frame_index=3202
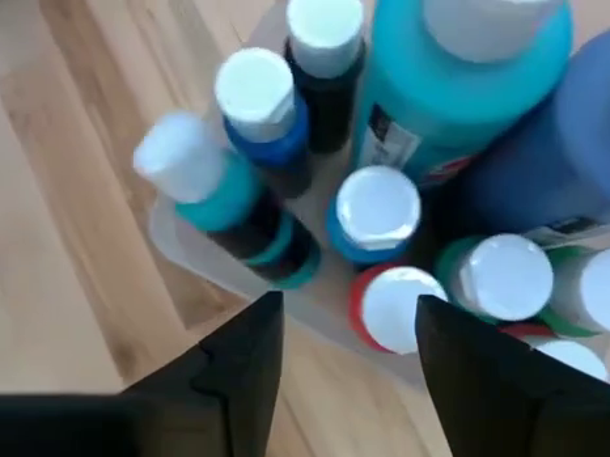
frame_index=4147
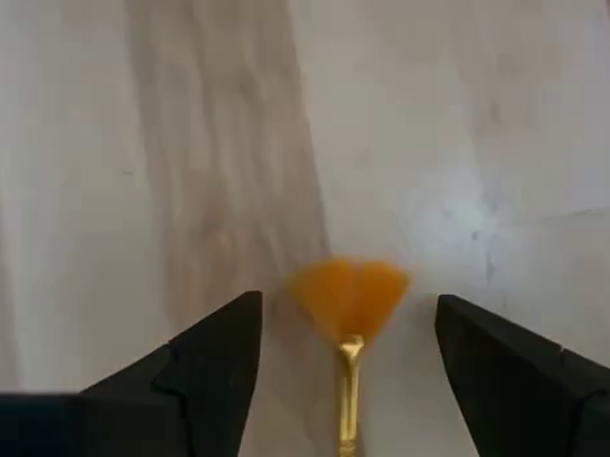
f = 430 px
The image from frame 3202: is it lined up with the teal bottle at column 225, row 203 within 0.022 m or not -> no
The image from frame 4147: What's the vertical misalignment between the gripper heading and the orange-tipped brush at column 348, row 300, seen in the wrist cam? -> 0.003 m up
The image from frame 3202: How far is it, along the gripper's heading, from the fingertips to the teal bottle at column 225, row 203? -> about 0.028 m
